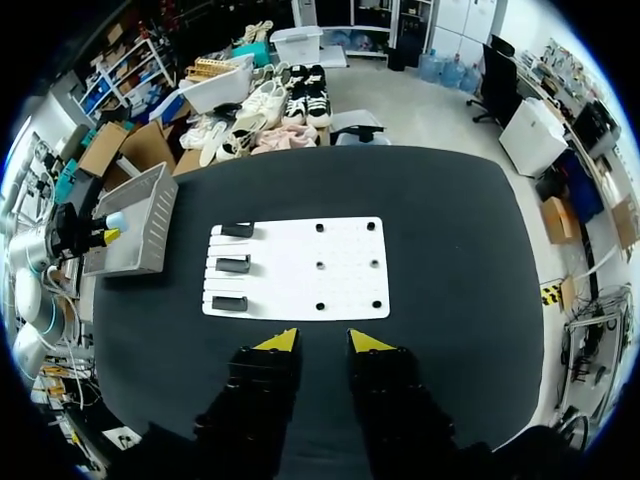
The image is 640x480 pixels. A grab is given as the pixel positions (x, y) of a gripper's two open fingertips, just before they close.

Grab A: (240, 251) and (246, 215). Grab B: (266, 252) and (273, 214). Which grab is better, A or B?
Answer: A

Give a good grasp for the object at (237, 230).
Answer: [[239, 244], [243, 221]]

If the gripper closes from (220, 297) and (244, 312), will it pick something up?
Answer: No

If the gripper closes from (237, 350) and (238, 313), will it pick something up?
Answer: No

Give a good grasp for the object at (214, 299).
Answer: [[234, 291], [234, 318]]

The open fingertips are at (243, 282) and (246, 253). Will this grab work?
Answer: Yes

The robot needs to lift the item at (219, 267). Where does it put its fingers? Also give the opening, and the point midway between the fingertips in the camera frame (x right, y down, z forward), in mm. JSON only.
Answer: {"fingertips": [[237, 280], [239, 255]], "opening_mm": 41, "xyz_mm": [-136, 26, 314]}

